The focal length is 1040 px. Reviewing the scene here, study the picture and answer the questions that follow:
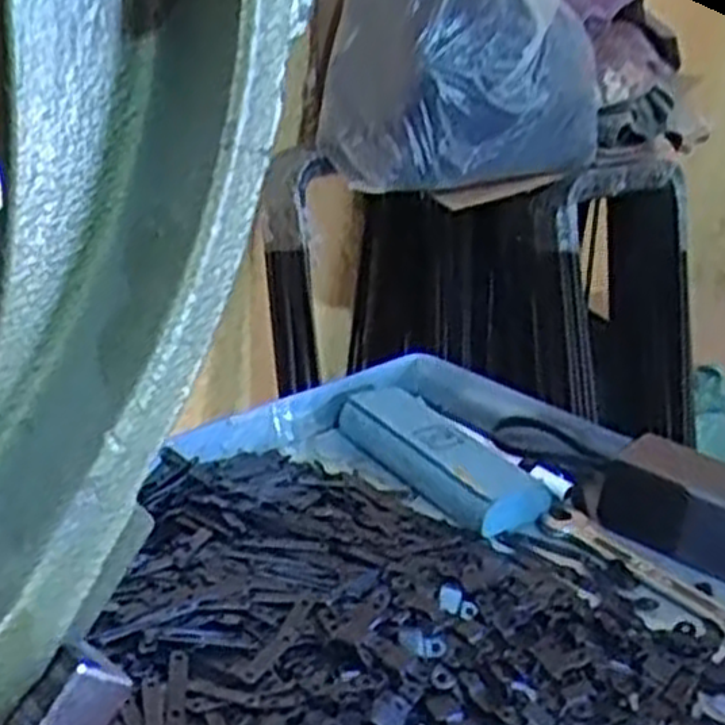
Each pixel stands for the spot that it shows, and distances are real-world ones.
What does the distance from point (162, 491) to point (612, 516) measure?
0.292 m

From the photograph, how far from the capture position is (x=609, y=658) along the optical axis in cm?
54.5

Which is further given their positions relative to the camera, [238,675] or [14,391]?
[238,675]

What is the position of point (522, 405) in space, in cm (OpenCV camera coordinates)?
(11.5, 3.1, 75.9)

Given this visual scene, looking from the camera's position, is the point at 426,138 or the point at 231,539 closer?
the point at 231,539

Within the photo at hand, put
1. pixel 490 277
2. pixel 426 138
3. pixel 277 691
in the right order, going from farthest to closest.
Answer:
pixel 490 277 > pixel 426 138 > pixel 277 691

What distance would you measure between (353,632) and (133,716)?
125mm

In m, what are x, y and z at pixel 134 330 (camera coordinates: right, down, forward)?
(-0.048, -0.007, 0.218)

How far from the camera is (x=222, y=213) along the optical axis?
21.4 centimetres

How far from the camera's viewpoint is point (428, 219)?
1.650 m

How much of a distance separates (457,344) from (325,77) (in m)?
0.481

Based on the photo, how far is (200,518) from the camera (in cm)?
60.3

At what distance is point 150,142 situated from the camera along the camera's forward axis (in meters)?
0.221

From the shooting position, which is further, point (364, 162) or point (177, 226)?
point (364, 162)

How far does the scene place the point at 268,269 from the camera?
1.587m

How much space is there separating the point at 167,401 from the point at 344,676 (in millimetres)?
314

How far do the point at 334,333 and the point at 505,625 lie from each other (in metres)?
1.387

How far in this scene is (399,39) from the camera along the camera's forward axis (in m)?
1.333

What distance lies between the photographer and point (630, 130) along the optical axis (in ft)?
5.087

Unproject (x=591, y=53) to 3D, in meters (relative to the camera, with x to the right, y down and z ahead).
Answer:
(0.303, -0.409, 1.435)

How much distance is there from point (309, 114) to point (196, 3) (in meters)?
1.394

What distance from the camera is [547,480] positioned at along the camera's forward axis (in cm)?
71.1

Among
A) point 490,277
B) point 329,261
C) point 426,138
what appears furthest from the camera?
point 329,261
